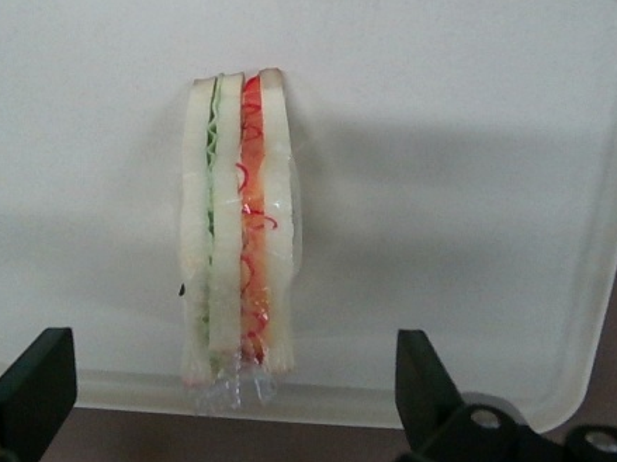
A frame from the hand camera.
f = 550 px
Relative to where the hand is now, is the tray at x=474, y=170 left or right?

right

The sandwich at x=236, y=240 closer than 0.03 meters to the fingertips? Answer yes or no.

no

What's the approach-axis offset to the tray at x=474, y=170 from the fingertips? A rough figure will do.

14 centimeters

